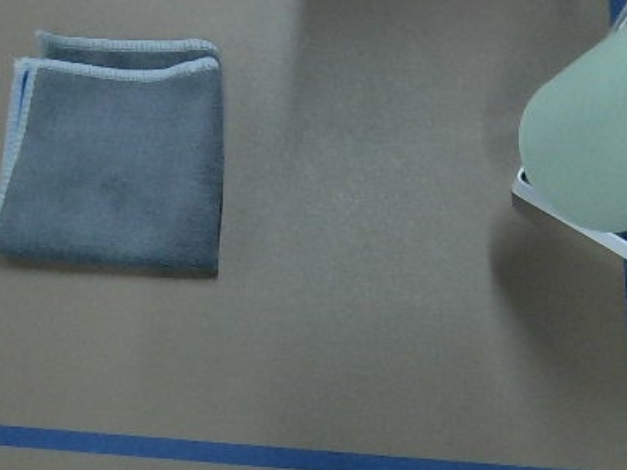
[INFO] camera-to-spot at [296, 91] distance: 43.6 centimetres
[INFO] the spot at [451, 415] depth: 37.0 centimetres
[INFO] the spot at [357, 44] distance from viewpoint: 44.7 centimetres
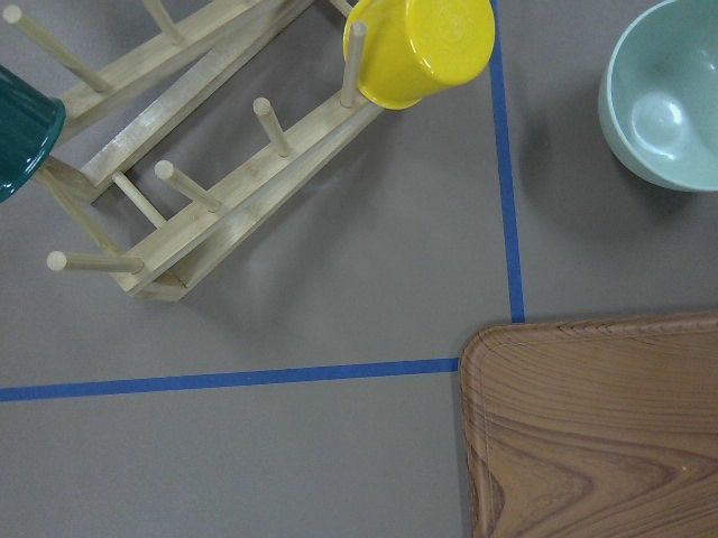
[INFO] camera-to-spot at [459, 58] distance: 29.9 centimetres
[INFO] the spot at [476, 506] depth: 36.5 centimetres
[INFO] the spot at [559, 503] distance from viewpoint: 36.1 centimetres
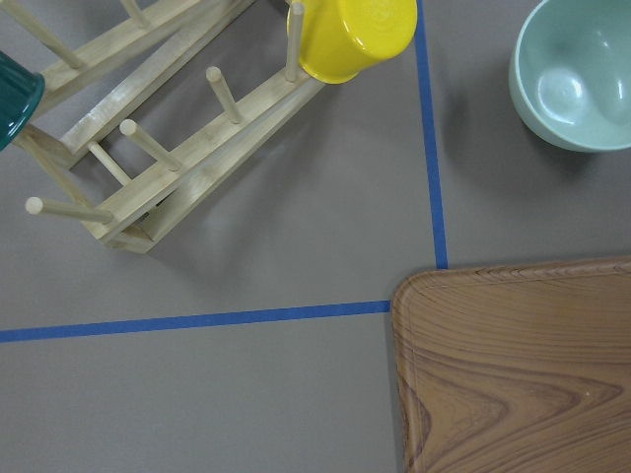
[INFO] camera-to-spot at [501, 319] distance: 37.5 centimetres
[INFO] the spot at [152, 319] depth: 38.0 centimetres
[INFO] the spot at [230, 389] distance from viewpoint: 37.7 centimetres
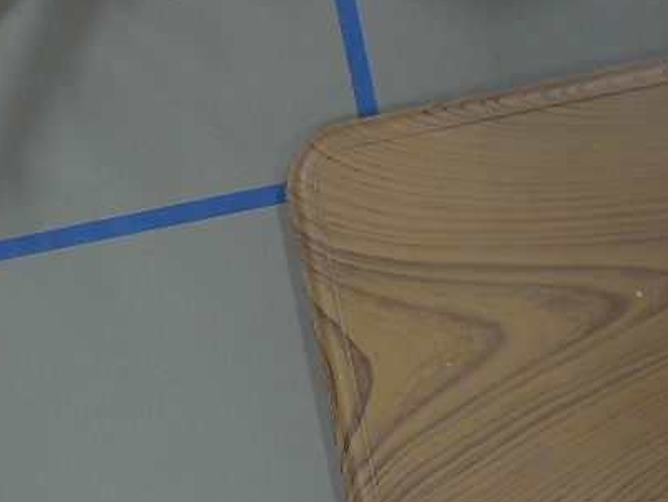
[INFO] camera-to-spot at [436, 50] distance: 38.8 centimetres
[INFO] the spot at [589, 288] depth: 36.6 centimetres
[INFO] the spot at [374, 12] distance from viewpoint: 38.8 centimetres
